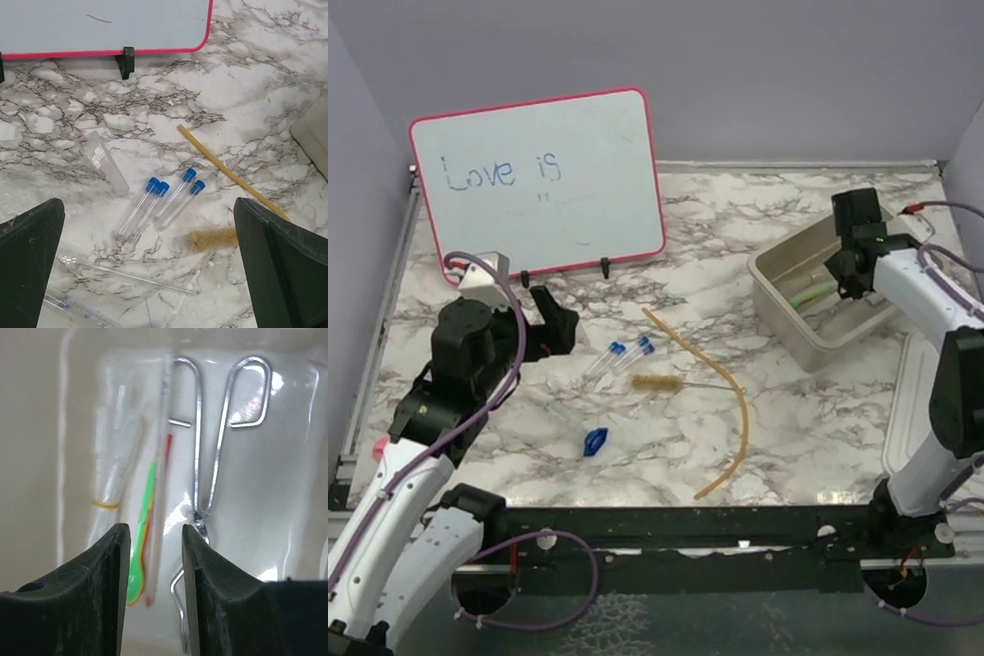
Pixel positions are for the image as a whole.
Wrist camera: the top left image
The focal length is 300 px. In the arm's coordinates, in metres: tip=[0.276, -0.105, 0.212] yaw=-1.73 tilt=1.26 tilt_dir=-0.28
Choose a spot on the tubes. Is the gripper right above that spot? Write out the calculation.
Tubes: pixel (147, 206)
Spot straight below the gripper: (89, 244)
Offset right in the picture ≈ 0.065 m
Offset up in the picture ≈ 0.048 m
Picture right, in the arm's axes = (cos(yaw), sin(yaw)) = (cos(-1.73), sin(-1.73)) = (-0.159, -0.987)
Picture up, in the arm's axes = (-sin(yaw), cos(yaw)) = (0.987, -0.159)
Move = offset right × picture right + offset up × picture up = 0.065 × (-0.159, -0.987) + 0.048 × (0.987, -0.159) = (0.037, -0.072) m
Target = tip + move = (0.276, -0.105) + (0.037, -0.072) = (0.313, -0.177) m
Length of the move = √(0.037² + (-0.072)²) = 0.081 m
Lined up (within 0.02 m)? 0.081 ≥ 0.02, so no
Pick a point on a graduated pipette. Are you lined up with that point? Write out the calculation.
Graduated pipette: pixel (71, 308)
Spot straight below the gripper: (89, 244)
Offset right in the picture ≈ -0.013 m
Offset up in the picture ≈ -0.064 m
Picture right, in the arm's axes = (cos(yaw), sin(yaw)) = (cos(-1.73), sin(-1.73)) = (-0.159, -0.987)
Picture up, in the arm's axes = (-sin(yaw), cos(yaw)) = (0.987, -0.159)
Move = offset right × picture right + offset up × picture up = -0.013 × (-0.159, -0.987) + (-0.064) × (0.987, -0.159) = (-0.061, 0.023) m
Target = tip + move = (0.276, -0.105) + (-0.061, 0.023) = (0.215, -0.082) m
Length of the move = √((-0.061)² + 0.023²) = 0.065 m
Lined up (within 0.02 m)? 0.065 ≥ 0.02, so no
